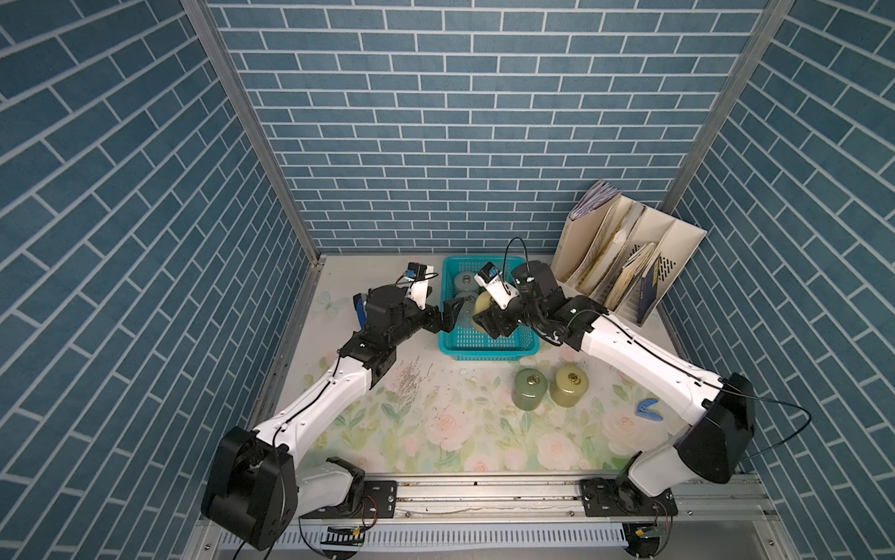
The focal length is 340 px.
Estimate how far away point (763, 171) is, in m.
0.770
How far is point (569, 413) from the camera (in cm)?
88.1
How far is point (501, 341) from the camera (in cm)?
101.4
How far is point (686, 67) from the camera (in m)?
0.814
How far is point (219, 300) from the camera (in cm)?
79.0
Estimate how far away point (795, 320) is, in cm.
69.2
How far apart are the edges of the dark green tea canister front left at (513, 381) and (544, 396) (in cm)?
8.3
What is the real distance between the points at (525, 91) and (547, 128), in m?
0.121
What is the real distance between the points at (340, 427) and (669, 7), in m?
1.205
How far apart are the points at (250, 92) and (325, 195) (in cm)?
31.8
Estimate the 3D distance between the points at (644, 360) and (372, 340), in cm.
45.0
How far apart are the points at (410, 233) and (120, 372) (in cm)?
81.2
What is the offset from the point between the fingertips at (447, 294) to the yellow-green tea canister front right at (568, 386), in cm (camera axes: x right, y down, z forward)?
29.4, 22.6, 4.2
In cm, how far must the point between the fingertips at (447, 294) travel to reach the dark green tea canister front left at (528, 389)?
30.7
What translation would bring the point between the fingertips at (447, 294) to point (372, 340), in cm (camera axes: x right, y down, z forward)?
-13.1, 8.0, -16.4
